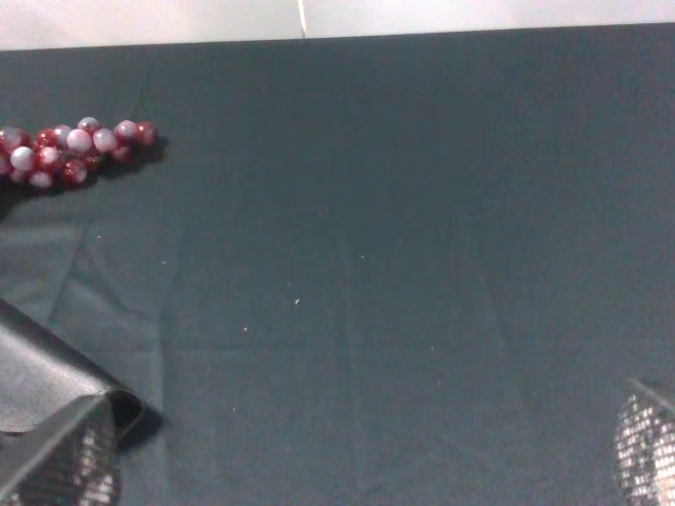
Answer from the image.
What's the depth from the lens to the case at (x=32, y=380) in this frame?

Approximately 38.1 cm

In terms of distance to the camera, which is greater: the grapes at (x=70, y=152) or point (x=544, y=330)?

The grapes at (x=70, y=152)

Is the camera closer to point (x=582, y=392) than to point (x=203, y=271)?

Yes

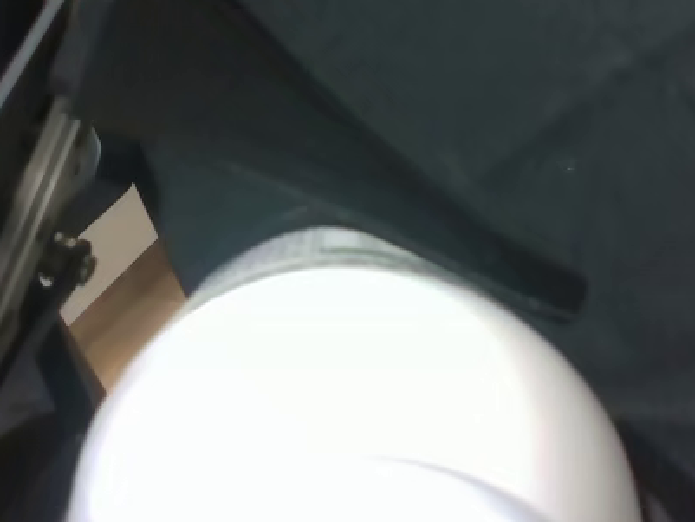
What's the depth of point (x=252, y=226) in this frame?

Approximately 47.4 cm

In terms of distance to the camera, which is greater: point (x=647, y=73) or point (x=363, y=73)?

Point (x=363, y=73)

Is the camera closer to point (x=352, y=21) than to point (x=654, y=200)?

No

